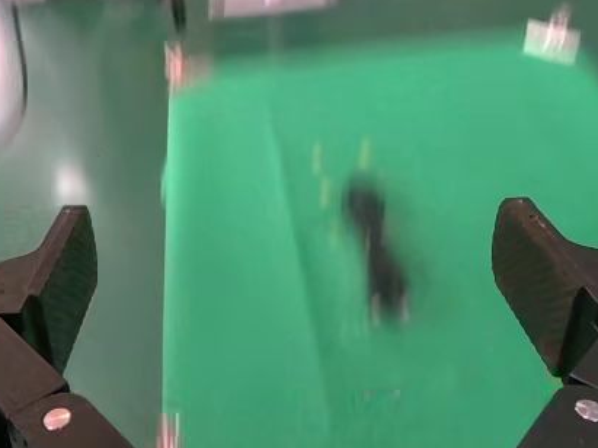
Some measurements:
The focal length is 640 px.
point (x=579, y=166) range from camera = 71.2 centimeters
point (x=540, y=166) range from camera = 71.0 centimeters
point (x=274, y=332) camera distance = 57.3 centimeters
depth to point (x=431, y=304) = 59.5 centimeters
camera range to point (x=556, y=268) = 12.5 centimeters
